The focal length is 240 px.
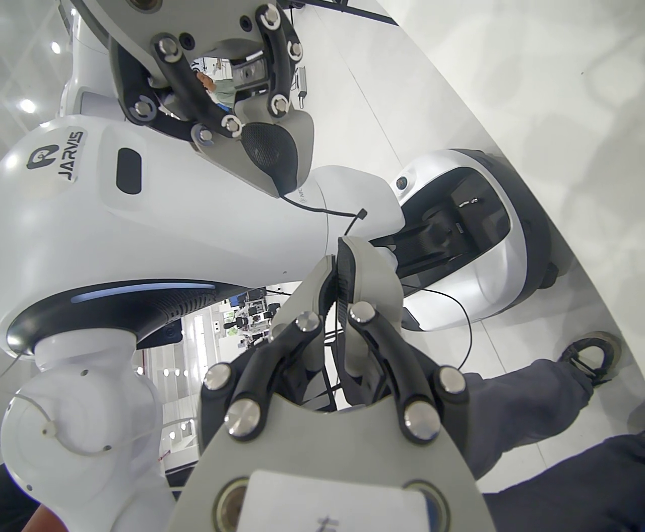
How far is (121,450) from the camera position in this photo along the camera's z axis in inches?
7.47

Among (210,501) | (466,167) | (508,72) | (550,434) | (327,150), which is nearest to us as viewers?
(210,501)

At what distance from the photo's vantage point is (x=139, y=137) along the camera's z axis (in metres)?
0.280

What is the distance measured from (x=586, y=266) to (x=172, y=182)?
0.446 metres

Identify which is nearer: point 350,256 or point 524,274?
point 350,256

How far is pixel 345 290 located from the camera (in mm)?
102

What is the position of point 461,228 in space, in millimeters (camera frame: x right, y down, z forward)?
(461, -87, 803)

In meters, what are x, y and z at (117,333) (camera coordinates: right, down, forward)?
(-0.228, 0.087, 0.251)

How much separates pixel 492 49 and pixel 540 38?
0.055 meters

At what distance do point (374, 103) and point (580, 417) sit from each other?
5.735 ft

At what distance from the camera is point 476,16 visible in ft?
0.871

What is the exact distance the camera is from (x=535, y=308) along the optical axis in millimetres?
758

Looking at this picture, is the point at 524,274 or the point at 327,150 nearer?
the point at 524,274

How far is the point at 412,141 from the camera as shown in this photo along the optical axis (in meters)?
1.268

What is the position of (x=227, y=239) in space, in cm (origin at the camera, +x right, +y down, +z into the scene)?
(-12.5, -2.0, 31.0)

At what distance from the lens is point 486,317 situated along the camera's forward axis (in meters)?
0.699

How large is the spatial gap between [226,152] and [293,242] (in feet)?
0.858

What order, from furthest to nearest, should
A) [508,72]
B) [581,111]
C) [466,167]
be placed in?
[466,167]
[508,72]
[581,111]

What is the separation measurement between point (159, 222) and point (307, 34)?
2.838 meters

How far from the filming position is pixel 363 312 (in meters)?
0.084

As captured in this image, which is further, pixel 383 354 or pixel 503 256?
pixel 503 256

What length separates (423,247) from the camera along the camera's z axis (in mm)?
890

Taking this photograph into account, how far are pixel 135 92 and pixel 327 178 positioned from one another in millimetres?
378
